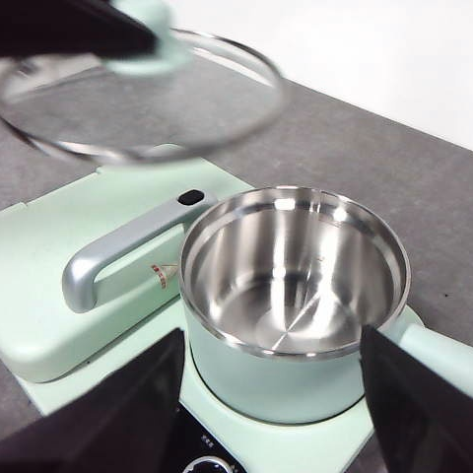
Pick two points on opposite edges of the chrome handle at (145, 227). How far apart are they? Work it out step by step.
Actual size ≈ 12.6 cm
Opposite edges: (65, 296), (190, 190)
Size in the image = √((190 - 65)² + (296 - 190)²) = 164 px
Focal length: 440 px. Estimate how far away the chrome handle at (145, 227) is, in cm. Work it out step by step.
Distance from the camera = focal length × actual size / size in the image = 440 × 12.6 / 164 = 33.8 cm
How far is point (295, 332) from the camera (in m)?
0.36
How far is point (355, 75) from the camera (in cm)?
76.3
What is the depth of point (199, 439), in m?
0.29
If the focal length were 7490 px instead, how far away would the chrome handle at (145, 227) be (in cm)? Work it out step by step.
Distance from the camera = focal length × actual size / size in the image = 7490 × 12.6 / 164 = 575.5 cm
